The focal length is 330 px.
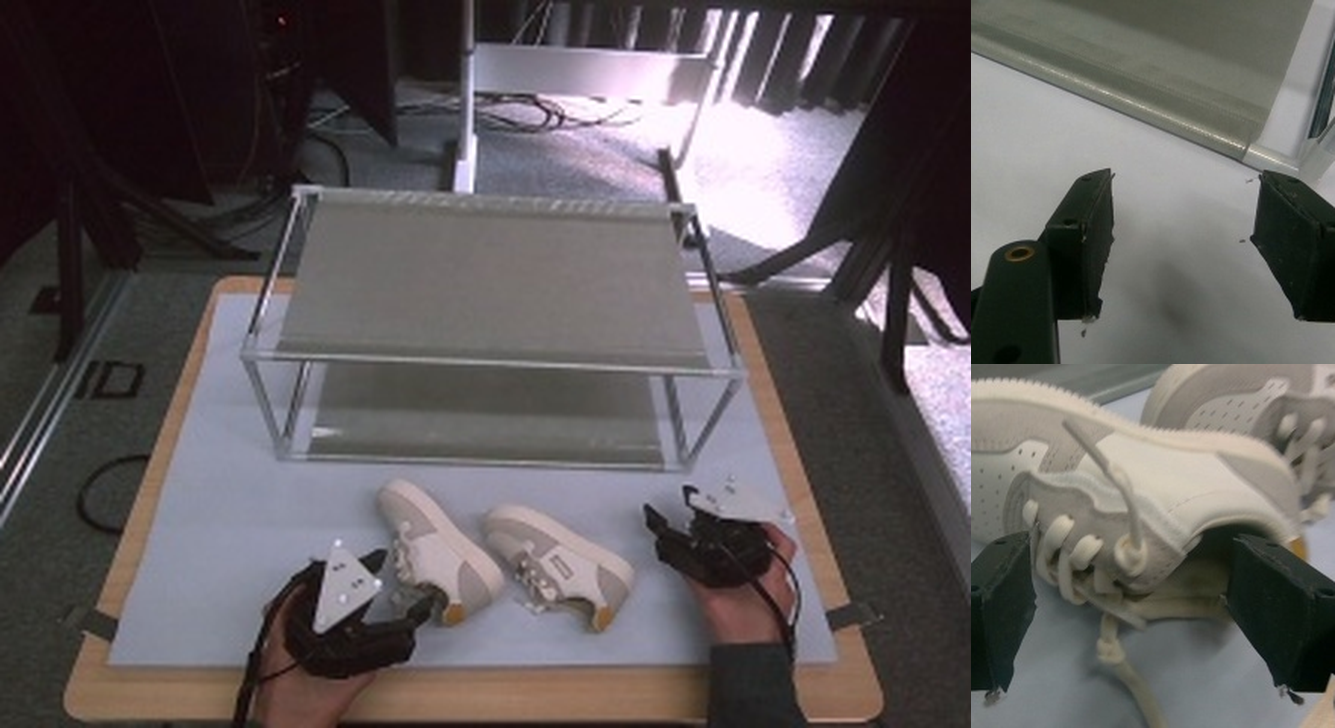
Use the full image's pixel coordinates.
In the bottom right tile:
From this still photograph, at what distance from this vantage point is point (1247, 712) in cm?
13.1

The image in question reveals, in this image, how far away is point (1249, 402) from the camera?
6.53 inches

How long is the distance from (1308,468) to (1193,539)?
0.388 feet

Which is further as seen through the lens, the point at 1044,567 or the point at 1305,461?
the point at 1305,461

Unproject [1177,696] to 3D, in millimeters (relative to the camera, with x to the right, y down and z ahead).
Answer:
(9, 58, 130)

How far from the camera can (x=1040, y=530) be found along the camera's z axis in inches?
4.15

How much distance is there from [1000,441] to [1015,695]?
94 mm

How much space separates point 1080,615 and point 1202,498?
8.2cm

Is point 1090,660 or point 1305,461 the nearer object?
point 1090,660

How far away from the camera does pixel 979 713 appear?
0.365 feet

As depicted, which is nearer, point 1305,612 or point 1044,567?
point 1305,612

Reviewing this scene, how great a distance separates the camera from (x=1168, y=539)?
91 millimetres

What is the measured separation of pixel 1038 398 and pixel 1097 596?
0.074m

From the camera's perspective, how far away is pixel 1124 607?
132 millimetres

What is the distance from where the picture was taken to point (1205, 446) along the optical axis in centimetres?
9.9

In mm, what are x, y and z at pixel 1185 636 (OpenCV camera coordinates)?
(13, 39, 147)

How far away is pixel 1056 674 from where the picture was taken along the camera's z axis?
126mm

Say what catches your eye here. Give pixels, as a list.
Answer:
- loose lace (1124, 666)
